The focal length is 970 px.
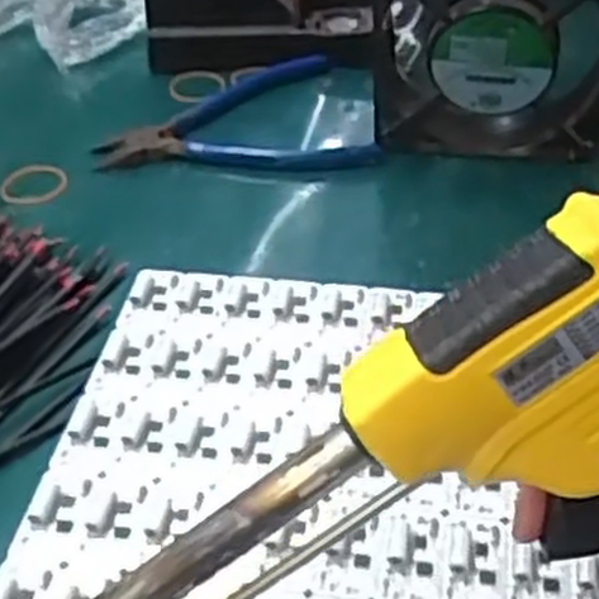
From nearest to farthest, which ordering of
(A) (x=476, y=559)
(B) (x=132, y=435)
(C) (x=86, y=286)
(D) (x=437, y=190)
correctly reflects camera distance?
(A) (x=476, y=559), (B) (x=132, y=435), (C) (x=86, y=286), (D) (x=437, y=190)

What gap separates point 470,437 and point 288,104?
15.08 inches

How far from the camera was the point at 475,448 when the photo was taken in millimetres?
224

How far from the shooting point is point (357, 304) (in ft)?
1.291

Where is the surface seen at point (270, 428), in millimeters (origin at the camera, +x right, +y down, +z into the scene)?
(-10, 46, 351)

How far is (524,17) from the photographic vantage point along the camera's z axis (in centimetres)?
45.7

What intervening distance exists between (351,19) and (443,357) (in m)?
0.462

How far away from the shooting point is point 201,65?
600mm

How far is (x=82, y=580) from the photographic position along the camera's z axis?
12.26 inches

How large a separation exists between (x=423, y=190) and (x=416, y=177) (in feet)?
0.043

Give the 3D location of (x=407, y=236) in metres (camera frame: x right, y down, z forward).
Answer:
(0.054, -0.032, 0.483)

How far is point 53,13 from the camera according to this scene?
639mm

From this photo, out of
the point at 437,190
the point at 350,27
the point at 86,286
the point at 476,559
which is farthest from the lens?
the point at 350,27

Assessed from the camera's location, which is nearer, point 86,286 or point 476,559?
point 476,559

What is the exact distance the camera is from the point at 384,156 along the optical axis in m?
0.524

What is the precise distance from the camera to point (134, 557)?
318 millimetres

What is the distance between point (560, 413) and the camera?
0.727ft

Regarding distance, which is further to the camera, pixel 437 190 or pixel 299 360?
pixel 437 190

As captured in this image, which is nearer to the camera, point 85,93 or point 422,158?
point 422,158

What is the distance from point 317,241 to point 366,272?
0.038 meters

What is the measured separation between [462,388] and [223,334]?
0.184 meters

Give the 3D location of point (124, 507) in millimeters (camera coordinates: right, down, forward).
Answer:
(-58, 69, 331)

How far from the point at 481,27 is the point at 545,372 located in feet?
0.949
